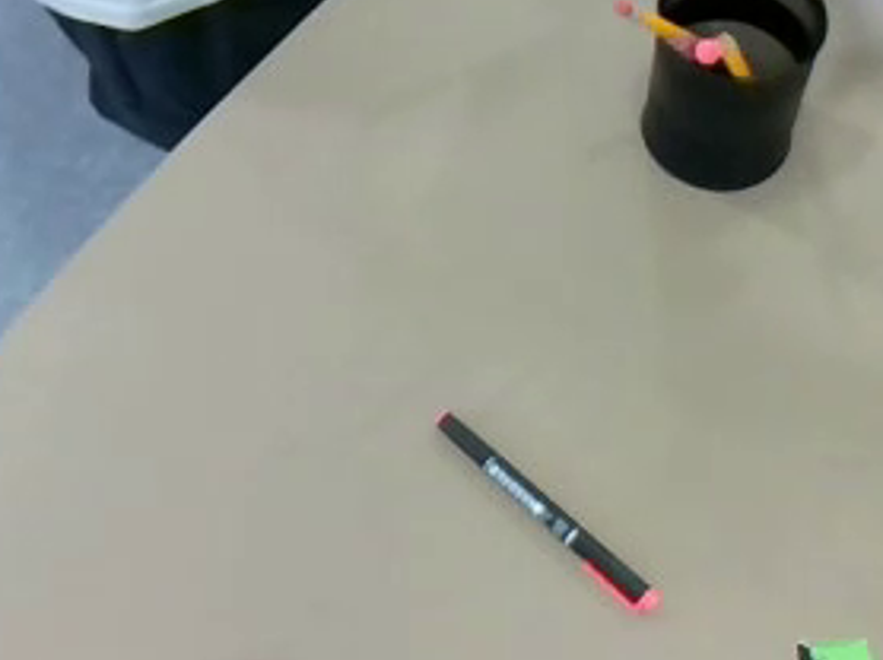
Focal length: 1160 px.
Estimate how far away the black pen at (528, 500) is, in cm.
54.9
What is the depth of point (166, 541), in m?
0.543
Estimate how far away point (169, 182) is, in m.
0.618
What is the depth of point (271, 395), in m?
0.569
